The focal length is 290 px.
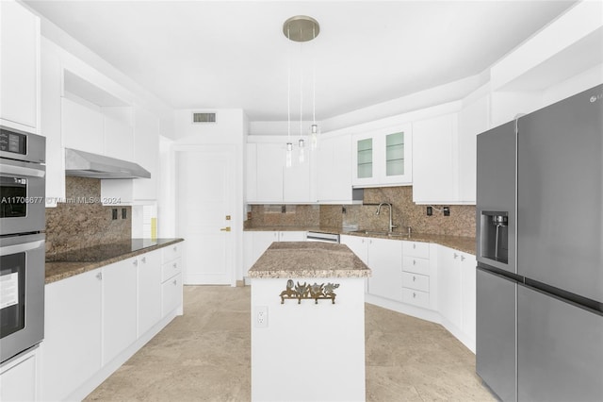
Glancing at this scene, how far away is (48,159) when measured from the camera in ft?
6.49

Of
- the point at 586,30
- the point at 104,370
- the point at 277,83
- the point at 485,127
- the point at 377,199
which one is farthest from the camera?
the point at 377,199

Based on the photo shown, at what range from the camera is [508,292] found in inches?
69.3

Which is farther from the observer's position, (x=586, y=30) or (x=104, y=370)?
(x=104, y=370)

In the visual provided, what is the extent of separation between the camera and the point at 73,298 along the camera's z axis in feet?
5.96

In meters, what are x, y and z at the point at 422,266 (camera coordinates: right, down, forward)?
(1.35, 0.73, 3.23)

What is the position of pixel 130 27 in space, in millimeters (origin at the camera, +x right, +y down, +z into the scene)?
(-1393, -1409, 2361)

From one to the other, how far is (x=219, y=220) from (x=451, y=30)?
3.75 m

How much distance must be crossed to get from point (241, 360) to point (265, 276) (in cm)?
120

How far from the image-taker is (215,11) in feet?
7.07

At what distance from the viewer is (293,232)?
14.8 feet

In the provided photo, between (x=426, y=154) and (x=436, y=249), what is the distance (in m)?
1.11

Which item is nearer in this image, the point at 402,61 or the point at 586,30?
the point at 586,30

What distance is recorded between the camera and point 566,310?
4.42 ft

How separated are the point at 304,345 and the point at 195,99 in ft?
11.9

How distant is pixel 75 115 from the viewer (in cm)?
220

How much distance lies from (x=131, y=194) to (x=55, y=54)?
1.37 meters

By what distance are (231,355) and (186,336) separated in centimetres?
65

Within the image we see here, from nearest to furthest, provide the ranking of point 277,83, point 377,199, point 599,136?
point 599,136, point 277,83, point 377,199

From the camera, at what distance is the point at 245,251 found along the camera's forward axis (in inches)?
181

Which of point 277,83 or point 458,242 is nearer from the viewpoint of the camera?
point 458,242

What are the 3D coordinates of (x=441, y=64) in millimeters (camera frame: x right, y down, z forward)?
(1457, -1417, 3018)

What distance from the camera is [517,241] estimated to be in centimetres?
168
